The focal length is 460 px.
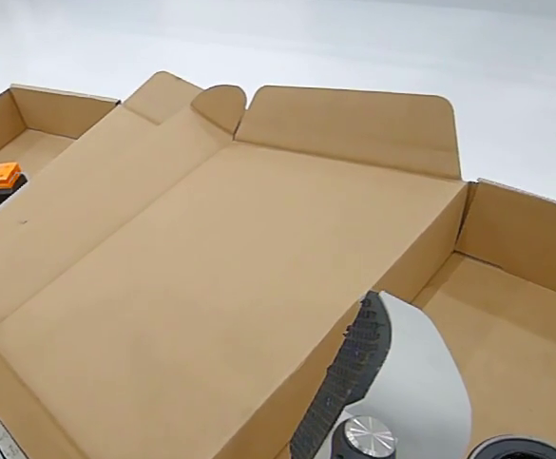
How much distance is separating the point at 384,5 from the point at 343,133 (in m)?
2.284

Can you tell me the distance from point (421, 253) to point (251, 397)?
6.38 inches

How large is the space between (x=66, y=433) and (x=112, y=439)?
1.18 inches

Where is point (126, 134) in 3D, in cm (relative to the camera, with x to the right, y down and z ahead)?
(-16.2, -10.2, 48.6)

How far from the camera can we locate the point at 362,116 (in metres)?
0.404

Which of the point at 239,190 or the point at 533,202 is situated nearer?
the point at 533,202

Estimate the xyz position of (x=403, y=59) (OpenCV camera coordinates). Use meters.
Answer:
(0.460, -0.647, 2.077)

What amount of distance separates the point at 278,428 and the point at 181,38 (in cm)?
261.8

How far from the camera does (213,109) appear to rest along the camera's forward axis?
19.19 inches

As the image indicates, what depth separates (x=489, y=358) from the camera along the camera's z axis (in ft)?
1.103

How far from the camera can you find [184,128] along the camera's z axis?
0.481 metres

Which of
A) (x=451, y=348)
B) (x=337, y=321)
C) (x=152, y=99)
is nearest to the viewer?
(x=337, y=321)

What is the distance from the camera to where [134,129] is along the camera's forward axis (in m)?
0.494

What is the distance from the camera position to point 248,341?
280mm

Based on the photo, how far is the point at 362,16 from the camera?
7.890 feet

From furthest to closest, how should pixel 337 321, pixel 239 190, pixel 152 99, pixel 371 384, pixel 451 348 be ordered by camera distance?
1. pixel 152 99
2. pixel 239 190
3. pixel 451 348
4. pixel 337 321
5. pixel 371 384

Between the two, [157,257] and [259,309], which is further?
[157,257]

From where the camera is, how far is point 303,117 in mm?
432

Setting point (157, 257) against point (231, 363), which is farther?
point (157, 257)

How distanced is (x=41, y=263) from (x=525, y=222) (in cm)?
36.0

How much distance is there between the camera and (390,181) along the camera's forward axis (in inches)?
15.22

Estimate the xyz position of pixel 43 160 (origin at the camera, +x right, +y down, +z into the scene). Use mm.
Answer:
(-307, -94, 566)
